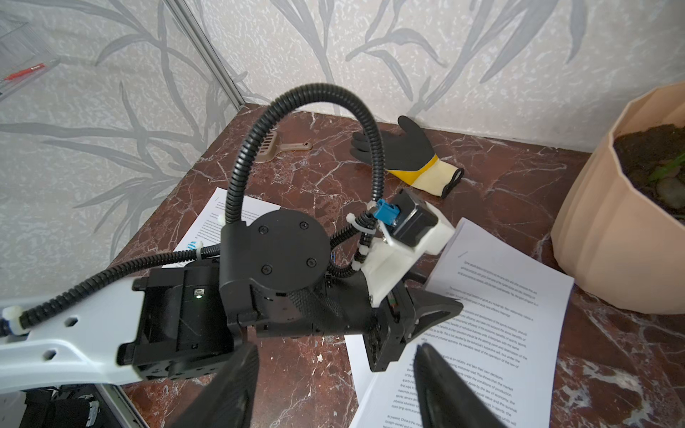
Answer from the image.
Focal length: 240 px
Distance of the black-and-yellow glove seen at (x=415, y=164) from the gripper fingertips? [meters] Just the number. 0.435
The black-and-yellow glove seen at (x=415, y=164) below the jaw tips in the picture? no
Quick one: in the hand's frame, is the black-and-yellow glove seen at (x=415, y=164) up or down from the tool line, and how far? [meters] down 0.039
